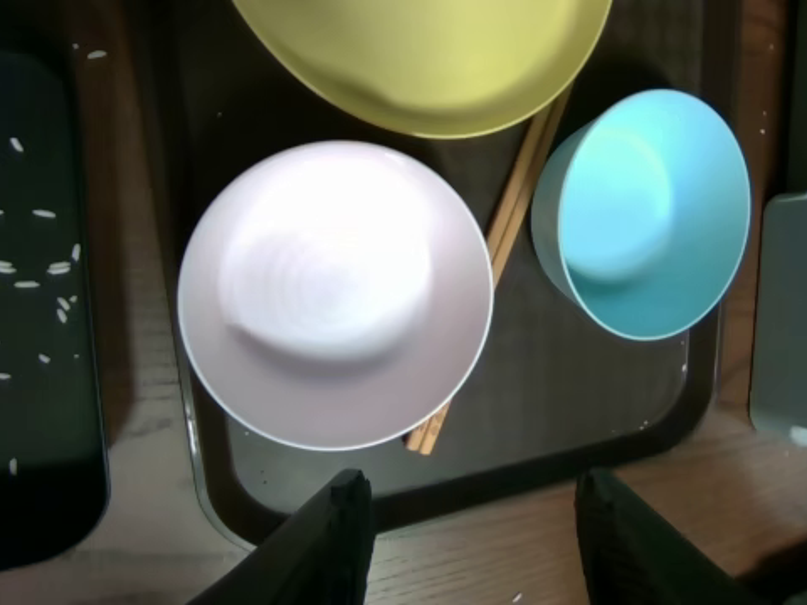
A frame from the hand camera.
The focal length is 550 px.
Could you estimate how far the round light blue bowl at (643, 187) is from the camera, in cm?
31.0 cm.
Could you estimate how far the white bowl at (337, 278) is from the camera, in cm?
24.8 cm.
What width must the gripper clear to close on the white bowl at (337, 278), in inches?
4.7 in.
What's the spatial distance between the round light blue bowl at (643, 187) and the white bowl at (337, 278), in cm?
17.9 cm.
